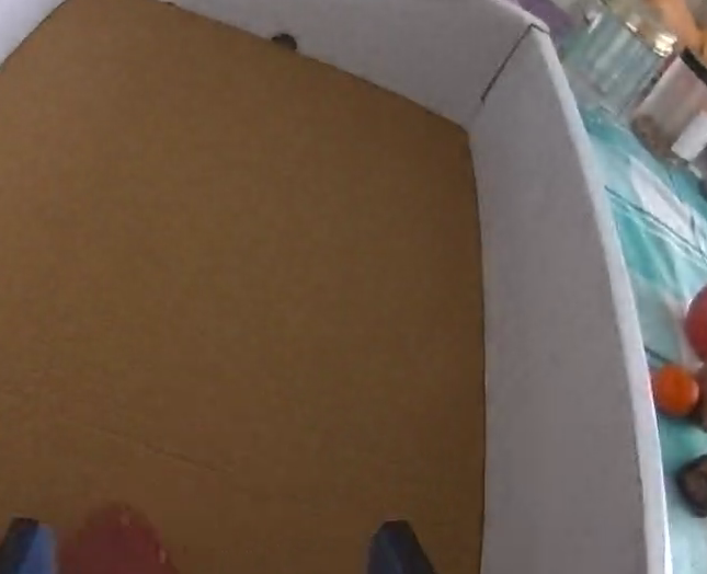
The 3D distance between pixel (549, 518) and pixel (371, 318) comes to 12.8 cm.
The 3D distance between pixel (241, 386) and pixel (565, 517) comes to 13.5 cm.
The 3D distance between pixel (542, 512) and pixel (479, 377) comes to 9.7 cm.
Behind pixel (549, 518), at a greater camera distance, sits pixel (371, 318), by 8.3 cm.
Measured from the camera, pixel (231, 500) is 23.1 cm away.
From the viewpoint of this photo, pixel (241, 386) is 26.3 cm away.
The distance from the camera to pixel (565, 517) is 22.9 cm.
